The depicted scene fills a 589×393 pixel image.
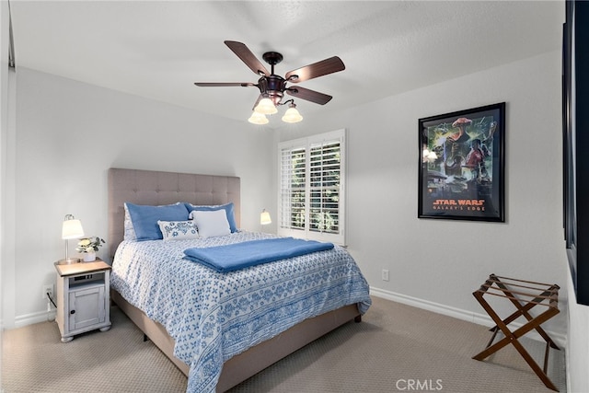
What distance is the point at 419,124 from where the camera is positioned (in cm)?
329

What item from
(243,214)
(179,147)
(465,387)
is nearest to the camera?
(465,387)

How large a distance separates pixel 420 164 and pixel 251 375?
104 inches

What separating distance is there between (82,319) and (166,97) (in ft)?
8.31

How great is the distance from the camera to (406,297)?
340 centimetres

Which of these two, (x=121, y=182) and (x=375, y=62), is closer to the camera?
(x=375, y=62)

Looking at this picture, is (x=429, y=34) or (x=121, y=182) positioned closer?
(x=429, y=34)

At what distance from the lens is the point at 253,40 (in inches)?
90.7

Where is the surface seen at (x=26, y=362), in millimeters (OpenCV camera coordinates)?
(-1998, 1234, 2184)

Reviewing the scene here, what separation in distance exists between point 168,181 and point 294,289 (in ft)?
7.80

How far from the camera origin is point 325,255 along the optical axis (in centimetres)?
258

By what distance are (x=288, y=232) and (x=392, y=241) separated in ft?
5.98

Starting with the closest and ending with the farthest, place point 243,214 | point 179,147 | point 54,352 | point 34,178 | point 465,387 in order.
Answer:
point 465,387, point 54,352, point 34,178, point 179,147, point 243,214

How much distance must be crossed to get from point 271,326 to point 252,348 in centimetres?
18

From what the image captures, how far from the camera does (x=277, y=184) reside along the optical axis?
16.4 feet

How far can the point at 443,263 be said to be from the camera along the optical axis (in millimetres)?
3123

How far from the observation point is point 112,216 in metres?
3.27

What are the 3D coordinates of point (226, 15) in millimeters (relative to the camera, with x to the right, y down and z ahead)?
(-462, -1239, 2004)

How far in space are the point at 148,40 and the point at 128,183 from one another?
5.57 feet

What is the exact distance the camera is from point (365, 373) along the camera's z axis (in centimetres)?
210

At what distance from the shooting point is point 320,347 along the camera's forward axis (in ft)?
8.01

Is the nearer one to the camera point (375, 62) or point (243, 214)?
point (375, 62)

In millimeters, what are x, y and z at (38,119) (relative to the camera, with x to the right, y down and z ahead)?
(-2522, -761, 2885)
